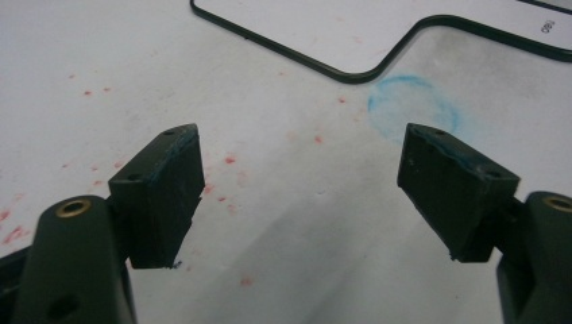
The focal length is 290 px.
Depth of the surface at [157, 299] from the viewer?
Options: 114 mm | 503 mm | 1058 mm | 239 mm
114 mm
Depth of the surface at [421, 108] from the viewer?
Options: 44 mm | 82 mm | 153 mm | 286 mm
153 mm
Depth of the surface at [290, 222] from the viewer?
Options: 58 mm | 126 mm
126 mm
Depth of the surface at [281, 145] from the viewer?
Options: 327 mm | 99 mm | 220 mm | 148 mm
148 mm
